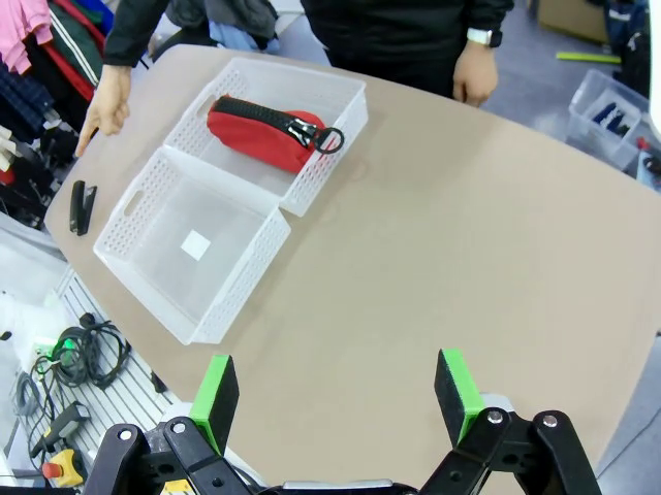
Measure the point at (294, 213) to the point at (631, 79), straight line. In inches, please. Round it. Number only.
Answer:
73
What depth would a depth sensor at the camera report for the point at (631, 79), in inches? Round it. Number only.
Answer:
49
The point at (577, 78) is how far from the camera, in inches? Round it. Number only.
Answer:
58
